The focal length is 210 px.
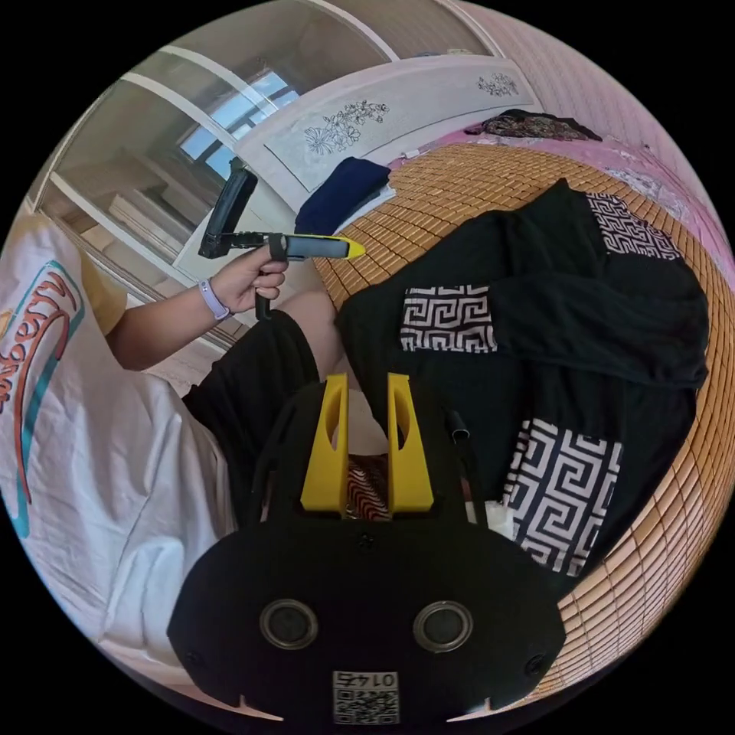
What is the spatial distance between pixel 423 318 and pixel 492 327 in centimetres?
8.3

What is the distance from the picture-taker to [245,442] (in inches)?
8.73

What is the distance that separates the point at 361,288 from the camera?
0.354 metres

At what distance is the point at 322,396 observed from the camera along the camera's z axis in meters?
0.098

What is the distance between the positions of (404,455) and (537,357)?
0.183m

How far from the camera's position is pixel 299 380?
0.308 metres

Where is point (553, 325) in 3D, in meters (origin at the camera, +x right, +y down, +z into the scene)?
(0.180, -0.048, 0.161)

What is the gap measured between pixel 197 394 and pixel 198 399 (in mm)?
10

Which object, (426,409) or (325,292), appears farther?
(325,292)

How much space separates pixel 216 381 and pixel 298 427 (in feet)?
0.794

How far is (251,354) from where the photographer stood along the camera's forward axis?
0.285m

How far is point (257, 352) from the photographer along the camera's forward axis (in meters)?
0.290

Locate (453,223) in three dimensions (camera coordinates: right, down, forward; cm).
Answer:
(14.9, -26.4, 30.7)

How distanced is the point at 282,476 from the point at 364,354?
239 mm

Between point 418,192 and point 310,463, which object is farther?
point 418,192

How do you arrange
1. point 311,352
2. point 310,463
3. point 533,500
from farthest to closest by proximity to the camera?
1. point 311,352
2. point 533,500
3. point 310,463

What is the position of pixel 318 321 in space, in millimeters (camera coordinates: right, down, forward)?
(-89, -94, 368)

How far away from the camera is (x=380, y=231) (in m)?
0.415

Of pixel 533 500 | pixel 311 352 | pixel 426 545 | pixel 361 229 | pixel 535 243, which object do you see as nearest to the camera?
pixel 426 545

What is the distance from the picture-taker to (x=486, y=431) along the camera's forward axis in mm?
176

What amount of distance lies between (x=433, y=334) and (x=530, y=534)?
22.0 cm

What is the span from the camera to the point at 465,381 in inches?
8.04

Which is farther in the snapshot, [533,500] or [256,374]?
[256,374]
